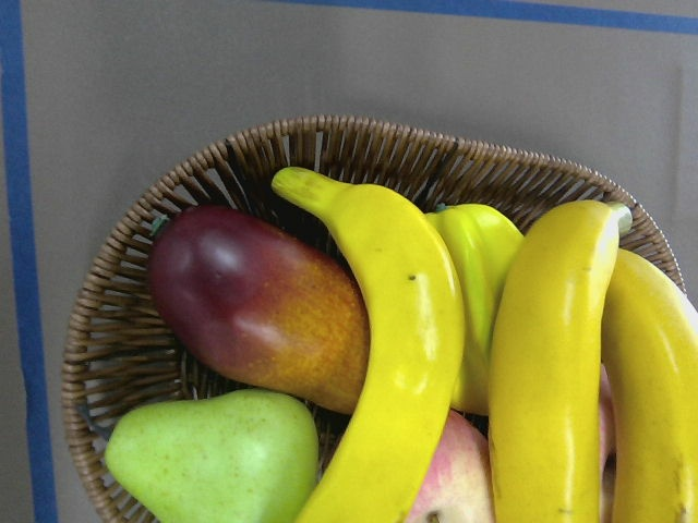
Query: Calculate the distance from the point at (311,348) to the point at (23,132). In centimeters, please. No need to be exact. Answer in JSON.
Result: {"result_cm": 17}
Query: Is the point at (287,283) set back farther from the camera than the point at (332,84)? Answer in JSON.
Result: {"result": false}
Query: What depth does the camera see the point at (23,132) at, in centimeters? No need to be exact. Answer in JSON.
Result: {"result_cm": 23}
Query: Between the point at (688,400) and the point at (484,260), what's the distance, in centimeters? No need to be exact. Answer in JSON.
Result: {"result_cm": 8}
Query: How much is the distance from the point at (287,283) to the point at (64,271), in centimeters? No need to be exact. Answer in JSON.
Result: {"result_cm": 12}
Query: I want to know how far the point at (311,348) is from the camera. In centimeters, please. No need to be exact. Answer in JSON.
Result: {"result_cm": 19}
Query: Estimate the camera's range to the point at (64,271). In centimeters, please. No need to be exact. Answer in JSON.
Result: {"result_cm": 24}
Query: Give me the depth of the point at (484,260). In centimeters, please. No need to be exact. Answer in JSON.
Result: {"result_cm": 20}
